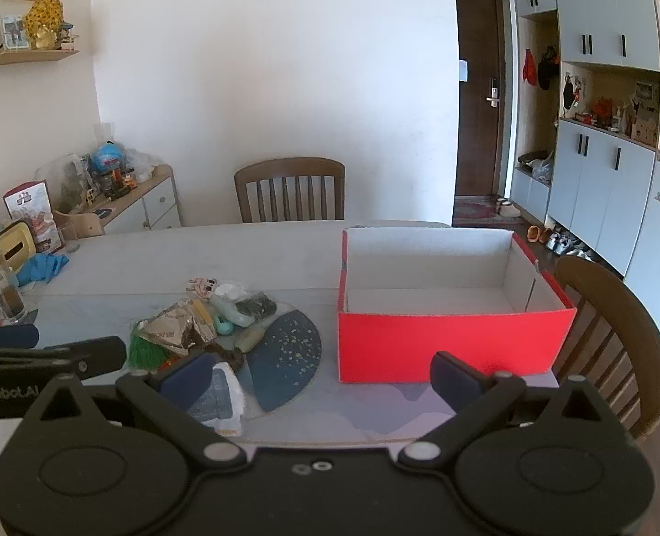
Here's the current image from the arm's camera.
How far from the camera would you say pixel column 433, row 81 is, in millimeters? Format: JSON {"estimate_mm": 1226}
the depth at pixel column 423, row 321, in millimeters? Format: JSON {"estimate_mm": 326}
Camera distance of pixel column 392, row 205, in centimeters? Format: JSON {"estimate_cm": 150.8}
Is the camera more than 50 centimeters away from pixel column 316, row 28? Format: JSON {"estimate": true}
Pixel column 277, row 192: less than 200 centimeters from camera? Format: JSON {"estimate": true}
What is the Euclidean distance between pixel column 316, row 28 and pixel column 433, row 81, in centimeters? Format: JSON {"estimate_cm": 52.7}
